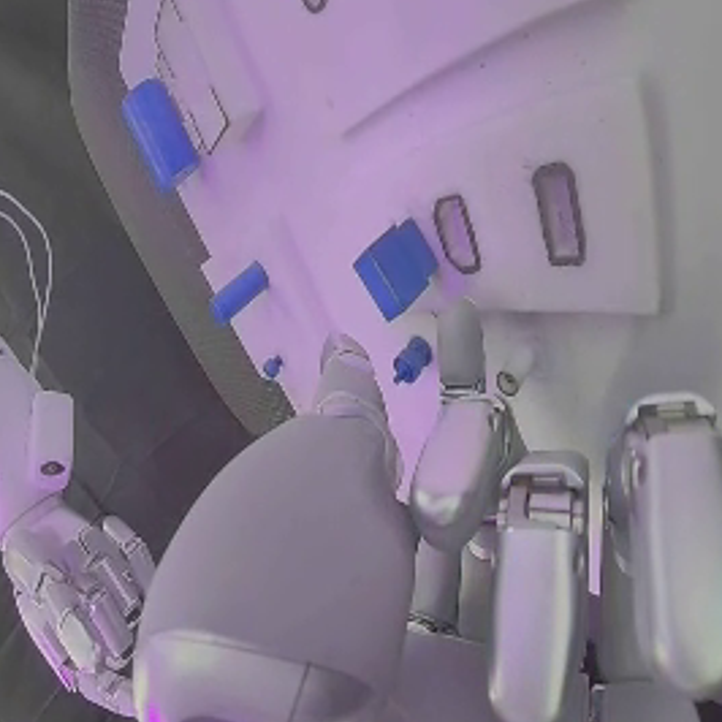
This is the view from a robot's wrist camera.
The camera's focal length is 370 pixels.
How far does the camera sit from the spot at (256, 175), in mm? 202 mm from the camera.
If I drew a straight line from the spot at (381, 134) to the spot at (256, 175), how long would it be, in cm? Straight line: 10.2 cm.
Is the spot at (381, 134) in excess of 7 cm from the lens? yes
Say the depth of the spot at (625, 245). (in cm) It's roughly 8.0 cm from the lens.
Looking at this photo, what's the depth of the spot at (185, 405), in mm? Around 1089 mm.
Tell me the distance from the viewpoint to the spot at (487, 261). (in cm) 11.8 cm or so.
